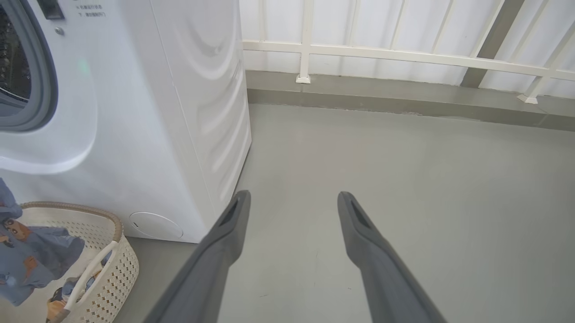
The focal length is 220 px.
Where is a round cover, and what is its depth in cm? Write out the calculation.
Position in the image: (154, 225)
Edges: (129, 218), (182, 235)
Apparent span = sqrt((182 - 129)^2 + (235 - 218)^2) = 56 px
Actual span ≈ 10.5 cm
Depth = focal length * actual span / apparent span = 220 * 10.5 / 56 = 41.2 cm
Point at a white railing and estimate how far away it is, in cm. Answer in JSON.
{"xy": [404, 56], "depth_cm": 91.3}
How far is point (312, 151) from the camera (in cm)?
73.3
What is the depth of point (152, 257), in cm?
46.0
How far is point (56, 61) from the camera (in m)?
0.245
